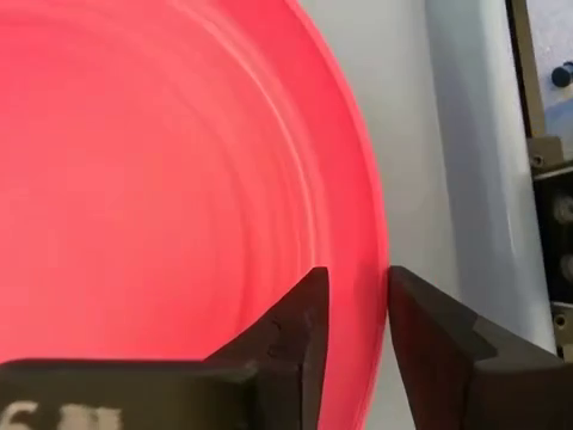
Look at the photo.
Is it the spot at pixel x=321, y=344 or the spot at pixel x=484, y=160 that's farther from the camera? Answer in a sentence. Measured from the camera, the farther of the spot at pixel x=321, y=344 and the spot at pixel x=484, y=160 is the spot at pixel x=484, y=160.
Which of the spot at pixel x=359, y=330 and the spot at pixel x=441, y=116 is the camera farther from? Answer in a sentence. Of the pair the spot at pixel x=359, y=330 and the spot at pixel x=441, y=116, the one farther out is the spot at pixel x=441, y=116.
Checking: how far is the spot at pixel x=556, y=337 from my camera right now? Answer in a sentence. From the lens, the spot at pixel x=556, y=337 is about 13.4 centimeters away.
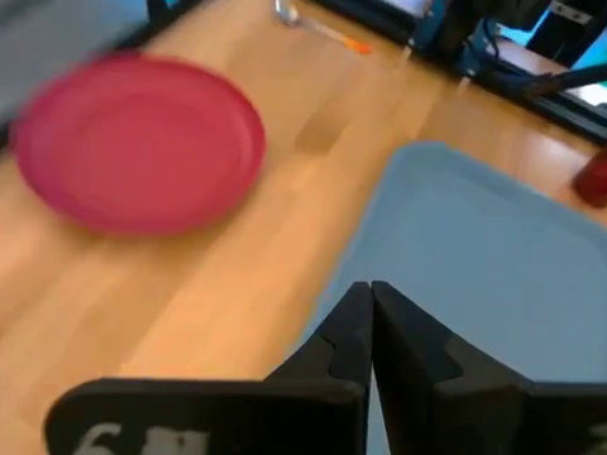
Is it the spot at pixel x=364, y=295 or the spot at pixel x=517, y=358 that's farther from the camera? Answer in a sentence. Measured from the camera, the farther of the spot at pixel x=364, y=295 and the spot at pixel x=517, y=358 is the spot at pixel x=517, y=358.
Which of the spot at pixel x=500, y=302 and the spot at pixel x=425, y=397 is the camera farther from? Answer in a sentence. Of the pair the spot at pixel x=500, y=302 and the spot at pixel x=425, y=397, the one farther out is the spot at pixel x=500, y=302.
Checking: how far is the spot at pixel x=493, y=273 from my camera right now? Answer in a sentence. From the lens, the spot at pixel x=493, y=273 is about 48.0 centimeters away.
